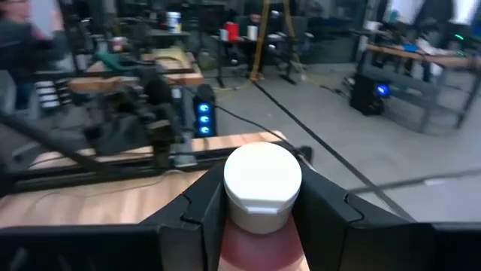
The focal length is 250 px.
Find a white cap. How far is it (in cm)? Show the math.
Location: (263, 174)
Endpoints: (258, 143), (270, 231)
Span in pixels = sqrt((270 - 258)**2 + (231 - 143)**2) = 89 px
Physical span ~ 3.3 cm
Distance = focal length * physical span / span in pixels = 250 * 3.3 / 89 = 9.3 cm
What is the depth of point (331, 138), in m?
2.757
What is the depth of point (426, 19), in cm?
327.2
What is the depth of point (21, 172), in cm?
61.1
